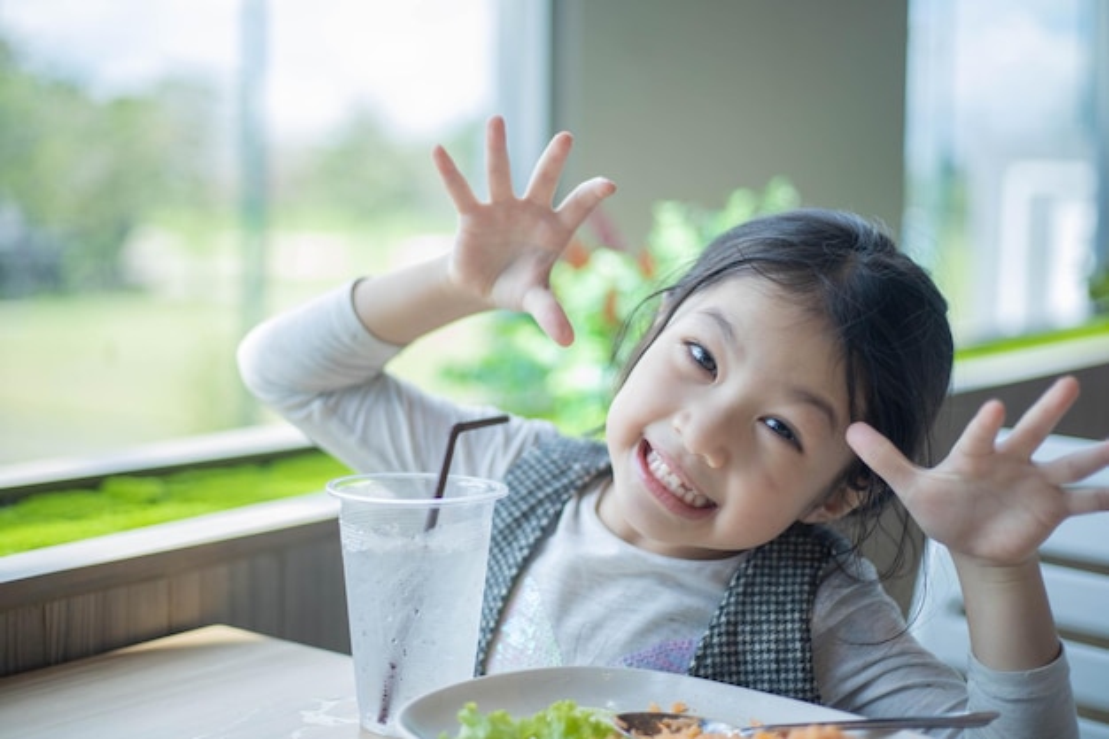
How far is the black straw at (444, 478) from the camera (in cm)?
116.5
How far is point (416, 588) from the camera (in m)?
1.112
